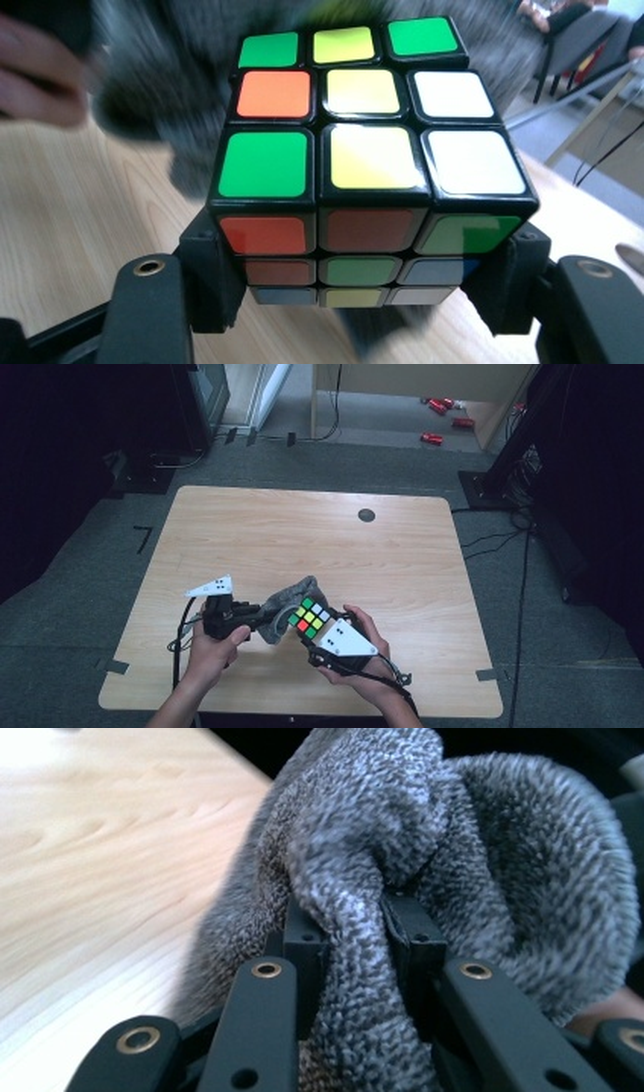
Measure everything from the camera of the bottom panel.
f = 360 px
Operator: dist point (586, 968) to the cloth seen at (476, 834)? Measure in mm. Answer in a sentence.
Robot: The straight-line distance between point (586, 968) and the cloth seen at (476, 834) is 42 mm.
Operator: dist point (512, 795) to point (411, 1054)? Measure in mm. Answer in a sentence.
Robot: The straight-line distance between point (512, 795) and point (411, 1054) is 70 mm.
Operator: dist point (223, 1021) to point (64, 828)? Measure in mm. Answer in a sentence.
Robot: The straight-line distance between point (223, 1021) and point (64, 828) is 269 mm.
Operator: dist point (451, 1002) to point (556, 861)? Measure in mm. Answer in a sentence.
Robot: The straight-line distance between point (451, 1002) and point (556, 861) is 48 mm.
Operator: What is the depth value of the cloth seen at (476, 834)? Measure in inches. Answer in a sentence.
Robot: The cloth seen at (476, 834) is at a depth of 3.9 in.
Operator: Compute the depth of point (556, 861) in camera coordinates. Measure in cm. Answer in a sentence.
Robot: In this image, the depth of point (556, 861) is roughly 8.9 cm.
